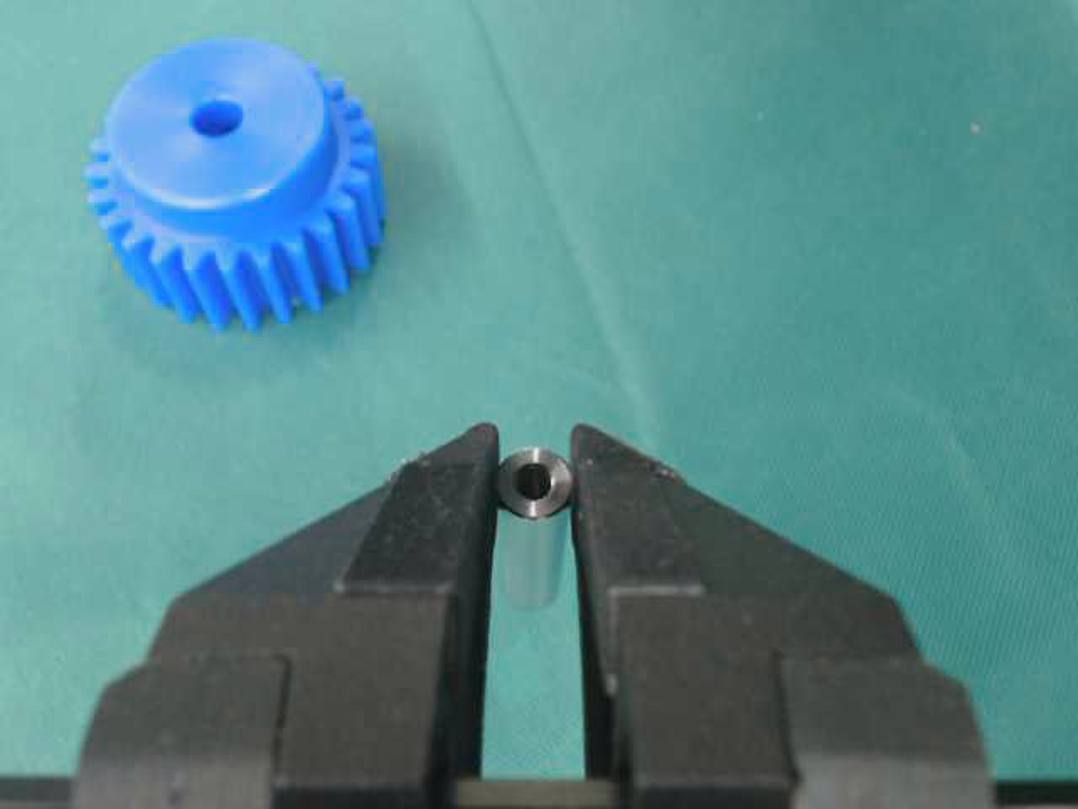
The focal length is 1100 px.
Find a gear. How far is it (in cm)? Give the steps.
Pixel: (233, 176)
Edge pixels: (113, 246), (366, 119)
Span in the image = sqrt((366 - 113)^2 + (246 - 119)^2) = 283 px
Physical span: about 7.6 cm
Depth = focal length * physical span / span in the image = 1100 * 7.6 / 283 = 29.5 cm
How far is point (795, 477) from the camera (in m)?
0.28
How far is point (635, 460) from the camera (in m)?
0.13
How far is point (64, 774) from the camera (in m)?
0.25
